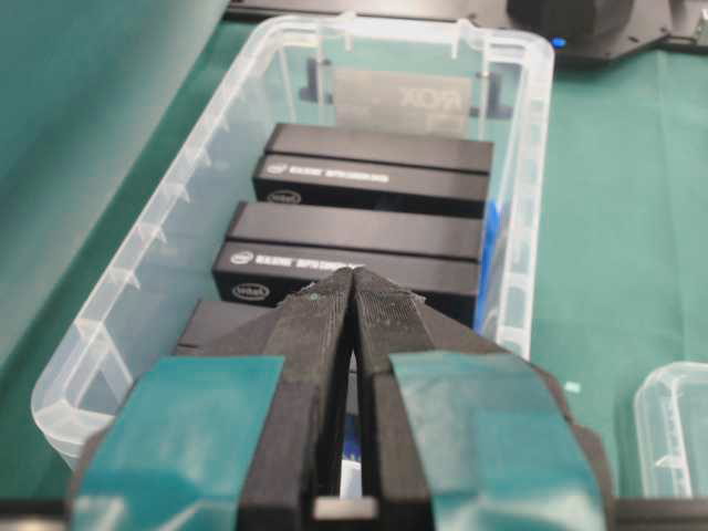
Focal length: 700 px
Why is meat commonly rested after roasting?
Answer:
Resting allows the juices to redistribute, so that less liquid is lost when the meat is carved.
Estimate how far from the lens the spot at pixel (315, 56) is. (in mm) No need to be exact.
Answer:
454 mm
Please determine whether the spot at pixel (212, 417) is closer to the camera than the box at (520, 167).
Answer:
yes
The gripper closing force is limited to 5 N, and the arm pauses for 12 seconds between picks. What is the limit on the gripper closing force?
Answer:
The gripper closing force is limited to 5 N.
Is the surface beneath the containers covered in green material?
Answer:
Yes, it is green.
Now determine: the spot at pixel (154, 250) or the spot at pixel (572, 245), which is farther from the camera?
Answer:
the spot at pixel (572, 245)
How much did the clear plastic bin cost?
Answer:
The photo cannot show its price.
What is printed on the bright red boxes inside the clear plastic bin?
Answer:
The boxes are black, with Intel RealSense branding.
